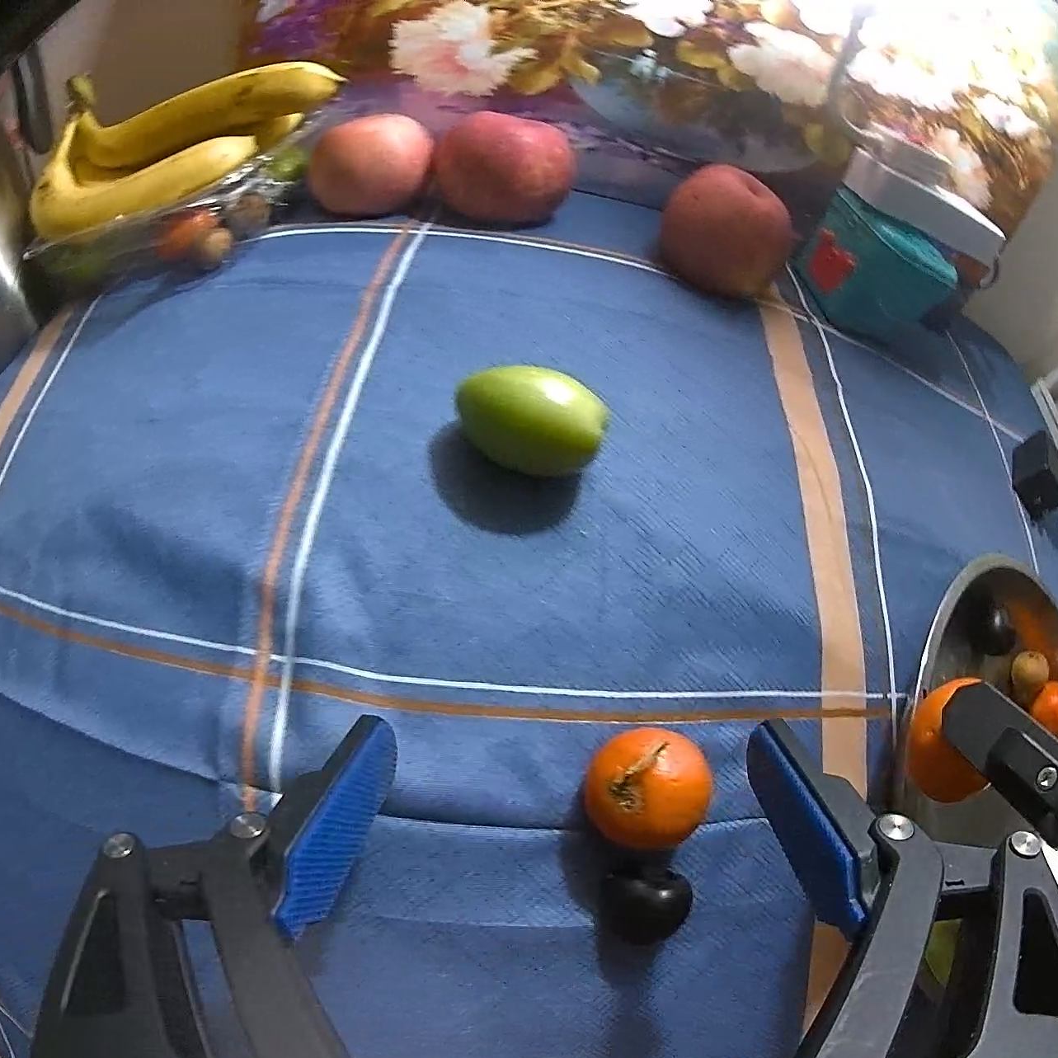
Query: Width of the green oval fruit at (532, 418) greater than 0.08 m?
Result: No.
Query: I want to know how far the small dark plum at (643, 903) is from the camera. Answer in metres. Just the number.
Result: 0.121
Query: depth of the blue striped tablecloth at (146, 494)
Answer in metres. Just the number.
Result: 0.141
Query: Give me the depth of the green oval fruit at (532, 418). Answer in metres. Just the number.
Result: 0.153
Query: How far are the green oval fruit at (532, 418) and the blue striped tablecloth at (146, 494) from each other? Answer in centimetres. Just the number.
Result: 15.1
